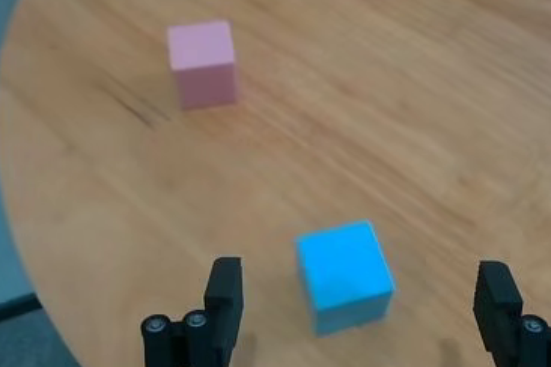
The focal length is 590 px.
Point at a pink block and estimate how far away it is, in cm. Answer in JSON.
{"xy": [203, 62], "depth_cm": 28.1}
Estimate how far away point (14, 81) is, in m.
0.308
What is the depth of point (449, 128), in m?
0.302
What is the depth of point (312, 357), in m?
0.229
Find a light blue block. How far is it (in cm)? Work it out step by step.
Pixel: (345, 272)
Endpoints: (335, 228), (359, 326)
Size in the image = √((359 - 335)² + (326 - 228)²) = 101 px
True size ≈ 4.0 cm
Depth = focal length · true size / size in the image = 590 · 4.0 / 101 = 23.4 cm
